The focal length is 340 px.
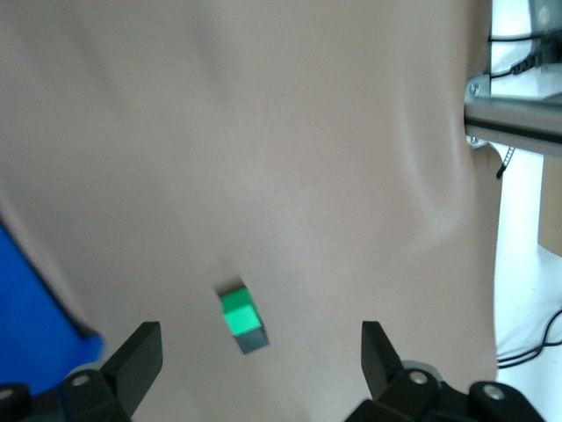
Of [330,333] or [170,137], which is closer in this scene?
[170,137]

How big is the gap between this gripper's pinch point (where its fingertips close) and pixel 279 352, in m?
0.330

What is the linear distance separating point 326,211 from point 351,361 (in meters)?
0.247

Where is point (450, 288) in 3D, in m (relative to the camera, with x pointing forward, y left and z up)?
(0.488, -0.242, -0.107)

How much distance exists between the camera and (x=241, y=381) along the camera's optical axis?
1.557 ft

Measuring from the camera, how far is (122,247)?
1.219ft

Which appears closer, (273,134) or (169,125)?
(169,125)

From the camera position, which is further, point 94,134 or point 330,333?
point 330,333

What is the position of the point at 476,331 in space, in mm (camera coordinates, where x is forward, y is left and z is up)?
(533, -305, -185)

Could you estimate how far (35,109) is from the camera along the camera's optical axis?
305 mm

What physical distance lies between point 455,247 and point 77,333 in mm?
484

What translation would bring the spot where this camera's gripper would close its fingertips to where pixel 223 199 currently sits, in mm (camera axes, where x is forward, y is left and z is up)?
(210, 55, 79)

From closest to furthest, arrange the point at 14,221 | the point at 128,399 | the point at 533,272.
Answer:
the point at 128,399, the point at 14,221, the point at 533,272

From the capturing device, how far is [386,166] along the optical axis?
0.395m

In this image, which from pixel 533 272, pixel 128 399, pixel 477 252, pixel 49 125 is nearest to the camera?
pixel 128 399

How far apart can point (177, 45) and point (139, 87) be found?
0.053m

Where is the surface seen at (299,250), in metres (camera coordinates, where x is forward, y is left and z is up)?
(0.418, -0.020, -0.043)

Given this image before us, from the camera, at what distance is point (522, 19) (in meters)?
0.360

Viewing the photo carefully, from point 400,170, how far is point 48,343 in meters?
0.415

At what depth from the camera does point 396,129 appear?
1.245 feet

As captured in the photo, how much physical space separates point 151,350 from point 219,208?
24.7 centimetres

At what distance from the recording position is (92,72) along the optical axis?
303 millimetres

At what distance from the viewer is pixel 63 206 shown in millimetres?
341

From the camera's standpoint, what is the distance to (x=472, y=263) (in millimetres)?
476

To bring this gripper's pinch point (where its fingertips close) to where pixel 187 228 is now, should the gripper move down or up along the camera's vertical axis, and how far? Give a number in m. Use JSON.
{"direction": "up", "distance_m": 0.047}

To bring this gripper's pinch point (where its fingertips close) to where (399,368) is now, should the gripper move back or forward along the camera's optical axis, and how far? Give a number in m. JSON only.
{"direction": "back", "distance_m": 0.049}

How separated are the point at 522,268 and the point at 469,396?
49.7 centimetres
